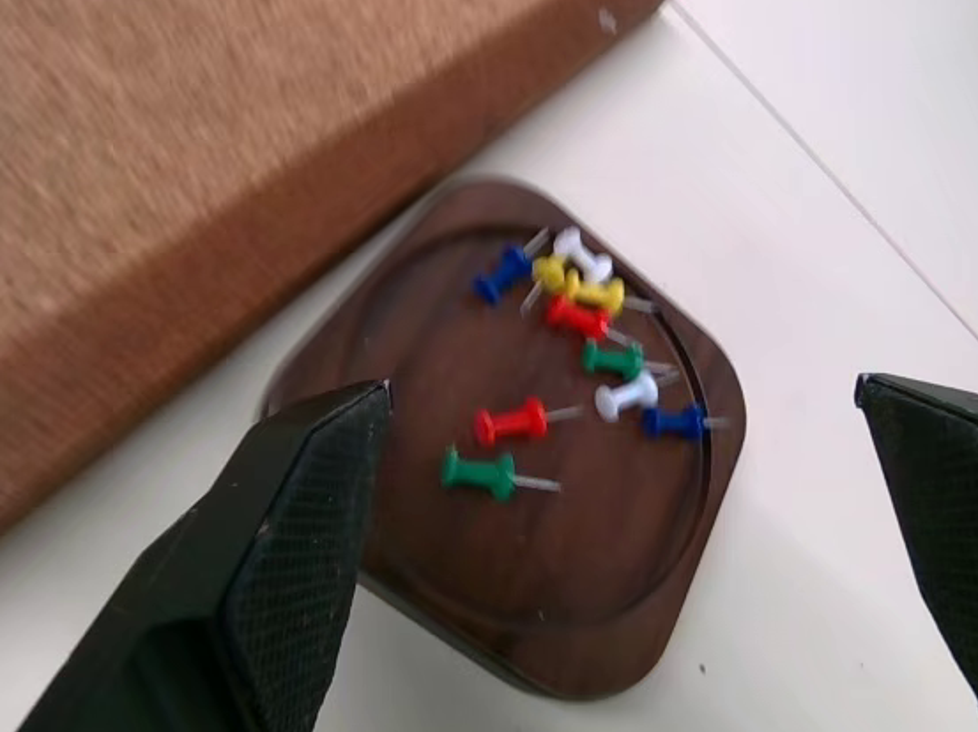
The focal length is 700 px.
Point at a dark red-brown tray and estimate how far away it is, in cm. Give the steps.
Position in the image: (559, 589)
Endpoints: (352, 294), (686, 595)
Size in the image = sqrt((686 - 352)^2 + (595 - 294)^2) = 450 px
Real size: about 10.6 cm
Distance = focal length * real size / size in the image = 700 * 10.6 / 450 = 16.5 cm
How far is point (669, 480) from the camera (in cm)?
17.8
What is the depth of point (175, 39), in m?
0.136
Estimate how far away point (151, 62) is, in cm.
13.2
